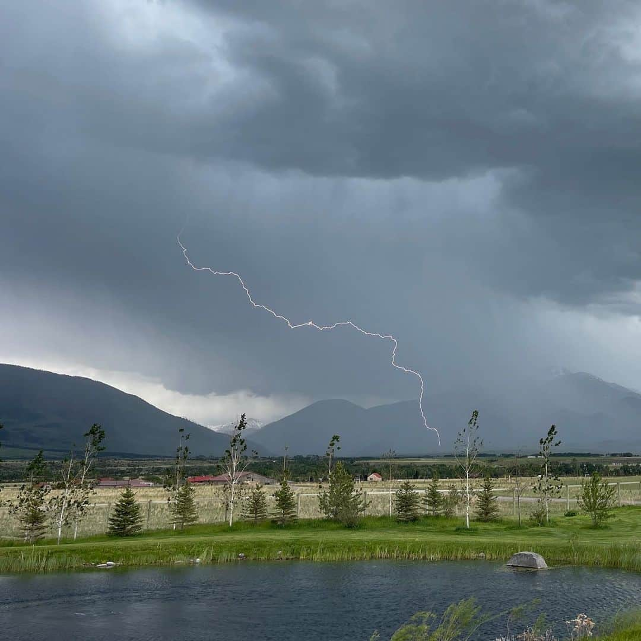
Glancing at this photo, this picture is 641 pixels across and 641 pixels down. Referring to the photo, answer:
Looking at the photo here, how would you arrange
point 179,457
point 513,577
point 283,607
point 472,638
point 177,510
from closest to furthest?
point 472,638 < point 283,607 < point 513,577 < point 177,510 < point 179,457

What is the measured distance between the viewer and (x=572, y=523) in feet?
187

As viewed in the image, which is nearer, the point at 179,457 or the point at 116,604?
the point at 116,604

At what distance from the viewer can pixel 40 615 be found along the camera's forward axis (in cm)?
2847

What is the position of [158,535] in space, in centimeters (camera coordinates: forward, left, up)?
(5344, 1299, -1723)

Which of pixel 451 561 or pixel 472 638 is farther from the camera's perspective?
pixel 451 561

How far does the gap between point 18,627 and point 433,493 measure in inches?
1612

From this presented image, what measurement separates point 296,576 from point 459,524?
24.2 m

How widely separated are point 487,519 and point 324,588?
2927cm

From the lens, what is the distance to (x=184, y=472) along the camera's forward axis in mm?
73188

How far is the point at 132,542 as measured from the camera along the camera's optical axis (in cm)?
4738

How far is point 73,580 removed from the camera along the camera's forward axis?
37.0 meters

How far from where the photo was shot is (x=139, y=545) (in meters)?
45.6

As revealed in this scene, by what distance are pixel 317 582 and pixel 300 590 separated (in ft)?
7.06

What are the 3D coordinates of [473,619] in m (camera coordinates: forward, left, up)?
(26.36, -6.08, -11.84)

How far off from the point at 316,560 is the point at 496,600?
15.9m

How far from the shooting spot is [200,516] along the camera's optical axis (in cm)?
6919

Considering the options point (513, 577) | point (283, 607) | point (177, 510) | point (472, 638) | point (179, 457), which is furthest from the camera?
point (179, 457)

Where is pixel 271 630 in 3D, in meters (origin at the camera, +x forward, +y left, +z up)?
(26.00, 1.91, -12.12)

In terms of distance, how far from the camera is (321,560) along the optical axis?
4316 cm

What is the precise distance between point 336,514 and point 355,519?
7.88 feet

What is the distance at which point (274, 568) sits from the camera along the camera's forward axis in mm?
40250

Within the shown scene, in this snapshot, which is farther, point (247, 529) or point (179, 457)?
point (179, 457)
